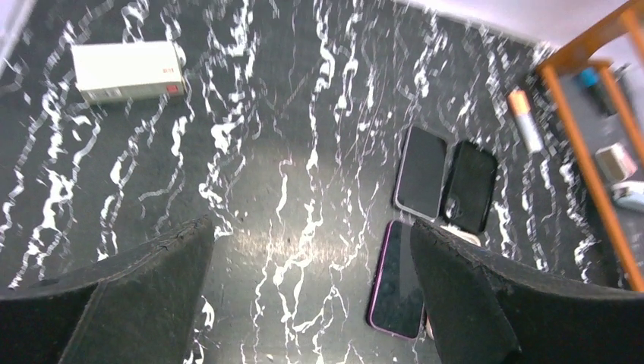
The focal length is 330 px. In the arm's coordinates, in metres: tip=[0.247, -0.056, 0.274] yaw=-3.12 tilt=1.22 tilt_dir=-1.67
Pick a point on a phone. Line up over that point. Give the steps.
Phone: pixel (419, 185)
Going straight down, the gripper lands at: (247, 268)
Error right in the image ~ 0.239 m
Error up in the image ~ 0.123 m
Image right, in the arm's axes = (cos(yaw), sin(yaw)) = (cos(-3.12), sin(-3.12)) = (-1.000, -0.022)
Image up, in the arm's axes = (-sin(yaw), cos(yaw)) = (0.022, -1.000)
Move = error right * image right + error up * image up = 0.239 * (-1.000, -0.022) + 0.123 * (0.022, -1.000) = (-0.236, -0.128) m
New position = tip + move = (0.247, -0.056) + (-0.236, -0.128) = (0.011, -0.184) m
Length of the move = sqrt((-0.236)**2 + (-0.128)**2) = 0.268 m
Already lined up (within 0.02 m)? 0.268 >= 0.02, so no
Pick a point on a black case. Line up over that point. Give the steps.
Black case: pixel (465, 202)
Going straight down, the gripper lands at: (247, 268)
Error right in the image ~ 0.322 m
Error up in the image ~ 0.104 m
Image right, in the arm's axes = (cos(yaw), sin(yaw)) = (cos(-3.12), sin(-3.12)) = (-1.000, -0.022)
Image up, in the arm's axes = (-sin(yaw), cos(yaw)) = (0.022, -1.000)
Move = error right * image right + error up * image up = 0.322 * (-1.000, -0.022) + 0.104 * (0.022, -1.000) = (-0.320, -0.111) m
New position = tip + move = (0.247, -0.056) + (-0.320, -0.111) = (-0.073, -0.167) m
Length of the move = sqrt((-0.320)**2 + (-0.111)**2) = 0.339 m
Already lined up (within 0.02 m)? 0.339 >= 0.02, so no
